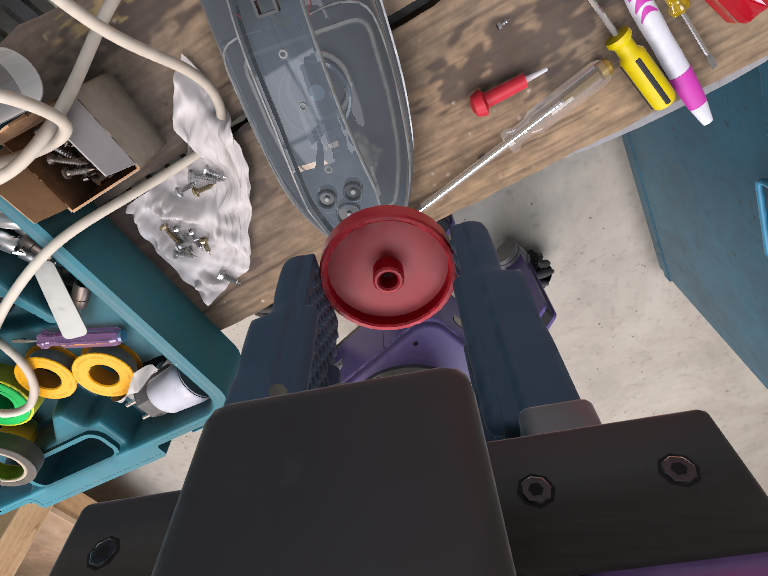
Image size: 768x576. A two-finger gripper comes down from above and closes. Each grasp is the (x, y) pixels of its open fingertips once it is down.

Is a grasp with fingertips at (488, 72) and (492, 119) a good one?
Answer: Yes

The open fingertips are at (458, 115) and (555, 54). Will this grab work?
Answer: Yes

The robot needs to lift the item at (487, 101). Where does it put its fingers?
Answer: [[499, 64], [506, 109]]

